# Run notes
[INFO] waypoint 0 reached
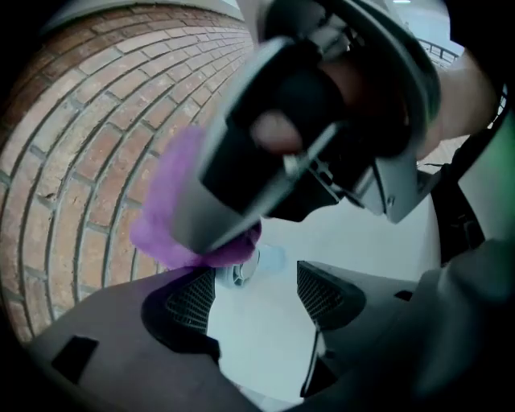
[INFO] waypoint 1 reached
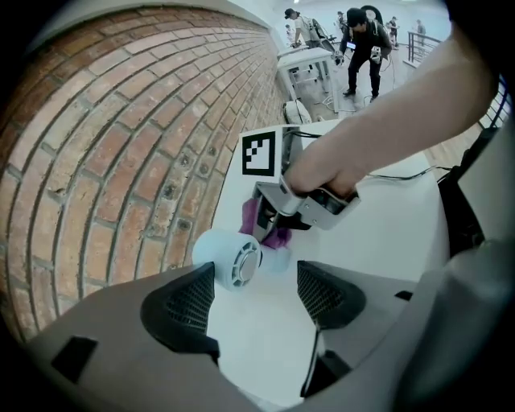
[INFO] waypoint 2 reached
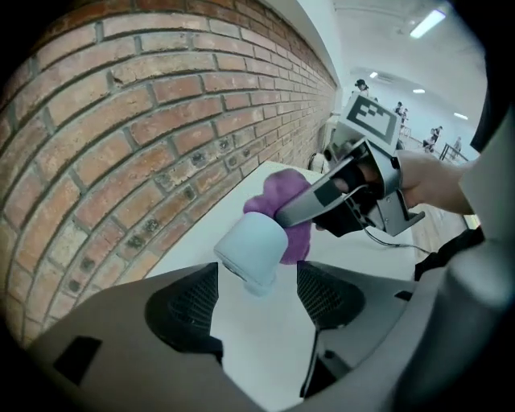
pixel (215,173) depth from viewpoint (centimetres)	35
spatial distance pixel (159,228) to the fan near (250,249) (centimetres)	28
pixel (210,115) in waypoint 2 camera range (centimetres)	26
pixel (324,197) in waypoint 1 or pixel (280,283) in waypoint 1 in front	pixel (324,197) in waypoint 1
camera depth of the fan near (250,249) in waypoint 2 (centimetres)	10
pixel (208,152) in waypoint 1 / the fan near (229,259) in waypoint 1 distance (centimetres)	37
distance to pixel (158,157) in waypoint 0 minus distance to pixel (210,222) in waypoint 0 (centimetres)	17
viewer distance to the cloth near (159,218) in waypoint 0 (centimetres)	8
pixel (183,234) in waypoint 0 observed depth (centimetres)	7
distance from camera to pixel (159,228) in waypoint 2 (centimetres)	25
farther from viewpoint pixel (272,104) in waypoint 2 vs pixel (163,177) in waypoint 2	pixel (272,104) in waypoint 2
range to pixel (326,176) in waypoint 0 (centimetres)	11
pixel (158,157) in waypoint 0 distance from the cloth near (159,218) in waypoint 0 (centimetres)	25
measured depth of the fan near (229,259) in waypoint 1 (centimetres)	9
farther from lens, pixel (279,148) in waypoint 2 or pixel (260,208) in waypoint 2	pixel (279,148) in waypoint 2
